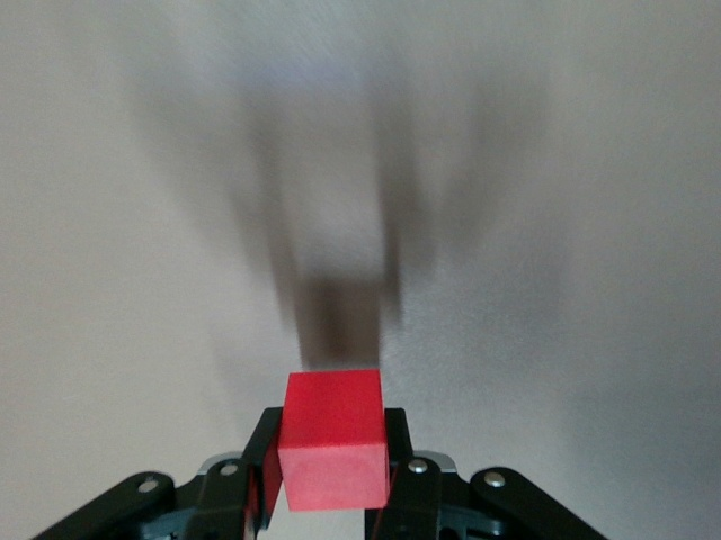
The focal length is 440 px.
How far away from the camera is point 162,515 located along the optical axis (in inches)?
4.11

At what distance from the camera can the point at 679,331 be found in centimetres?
17.8

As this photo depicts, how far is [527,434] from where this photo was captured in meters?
0.203

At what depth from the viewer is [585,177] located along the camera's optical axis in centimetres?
15.2

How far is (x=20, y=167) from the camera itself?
15.3 cm

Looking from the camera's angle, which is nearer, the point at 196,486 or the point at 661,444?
the point at 196,486

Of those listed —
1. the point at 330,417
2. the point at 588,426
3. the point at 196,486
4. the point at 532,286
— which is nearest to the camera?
the point at 196,486

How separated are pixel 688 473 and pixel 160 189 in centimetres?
27.1

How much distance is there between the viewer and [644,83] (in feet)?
0.457

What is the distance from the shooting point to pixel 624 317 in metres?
0.176

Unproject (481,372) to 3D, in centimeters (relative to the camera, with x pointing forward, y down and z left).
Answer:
(18.8, 4.4, -5.1)

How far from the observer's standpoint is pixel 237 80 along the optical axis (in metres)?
0.140

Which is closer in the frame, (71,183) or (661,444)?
(71,183)

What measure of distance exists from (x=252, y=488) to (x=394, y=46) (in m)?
0.135

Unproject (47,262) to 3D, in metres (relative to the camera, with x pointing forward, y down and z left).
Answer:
(0.168, -0.004, 0.123)

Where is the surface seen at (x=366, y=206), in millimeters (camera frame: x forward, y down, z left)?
(158, -24, -1)

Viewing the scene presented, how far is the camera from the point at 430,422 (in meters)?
0.200

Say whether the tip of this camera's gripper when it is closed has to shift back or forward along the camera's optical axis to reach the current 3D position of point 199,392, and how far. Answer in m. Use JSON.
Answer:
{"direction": "forward", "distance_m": 0.030}

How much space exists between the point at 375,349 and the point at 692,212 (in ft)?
0.424

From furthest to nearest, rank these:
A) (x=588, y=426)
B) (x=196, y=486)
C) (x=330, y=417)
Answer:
1. (x=588, y=426)
2. (x=330, y=417)
3. (x=196, y=486)

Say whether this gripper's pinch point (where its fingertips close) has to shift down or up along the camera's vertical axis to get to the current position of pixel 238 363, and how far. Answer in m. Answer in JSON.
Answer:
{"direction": "up", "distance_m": 0.020}

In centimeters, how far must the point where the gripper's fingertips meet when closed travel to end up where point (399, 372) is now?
3.9

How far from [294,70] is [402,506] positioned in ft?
0.419

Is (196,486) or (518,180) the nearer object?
(196,486)

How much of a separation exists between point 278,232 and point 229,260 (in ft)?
0.076

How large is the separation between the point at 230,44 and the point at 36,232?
103 millimetres

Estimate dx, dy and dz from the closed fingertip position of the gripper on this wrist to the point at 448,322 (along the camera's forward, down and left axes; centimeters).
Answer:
(1.4, -3.9, -4.6)
